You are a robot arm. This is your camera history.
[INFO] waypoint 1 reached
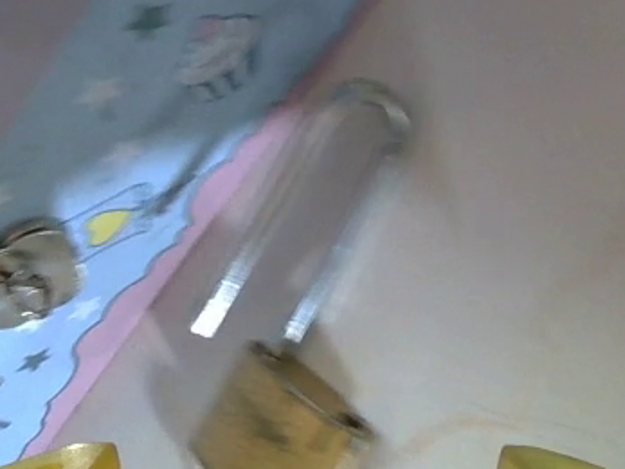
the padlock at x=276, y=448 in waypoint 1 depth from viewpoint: 0.13 metres
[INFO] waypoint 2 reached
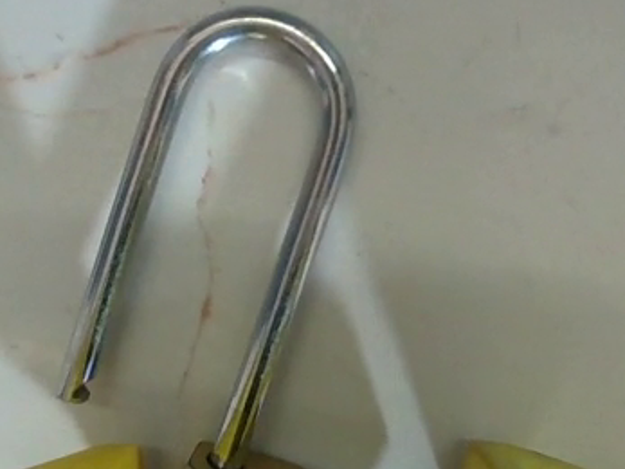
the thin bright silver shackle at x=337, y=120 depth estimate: 0.08 metres
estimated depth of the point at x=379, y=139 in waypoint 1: 0.14 metres
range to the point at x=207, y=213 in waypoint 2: 0.09 metres
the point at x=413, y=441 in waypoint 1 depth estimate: 0.13 metres
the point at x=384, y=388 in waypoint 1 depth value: 0.13 metres
